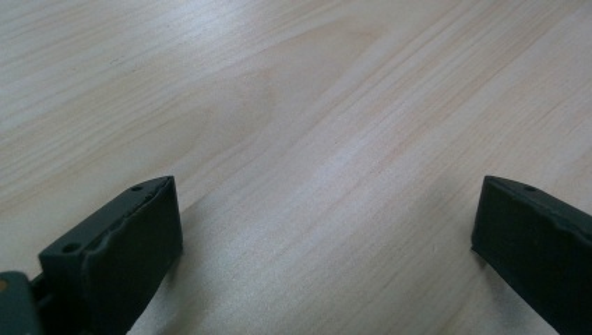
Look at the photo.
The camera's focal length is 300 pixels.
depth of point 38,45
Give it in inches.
The depth is 5.5 inches.
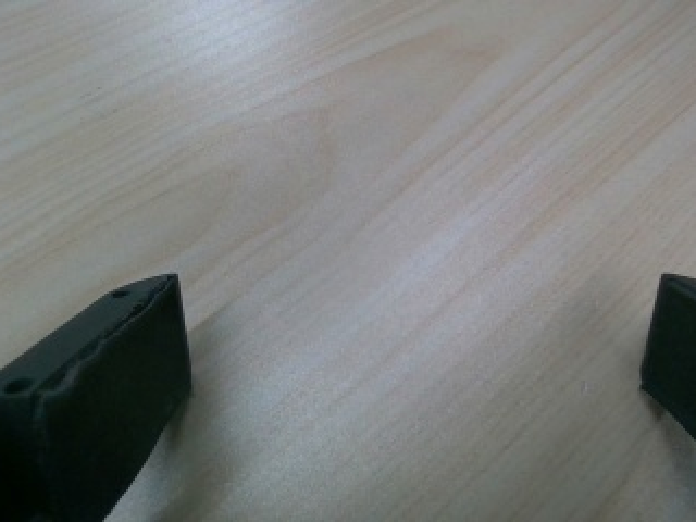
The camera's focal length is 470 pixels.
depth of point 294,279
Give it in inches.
The depth is 4.4 inches.
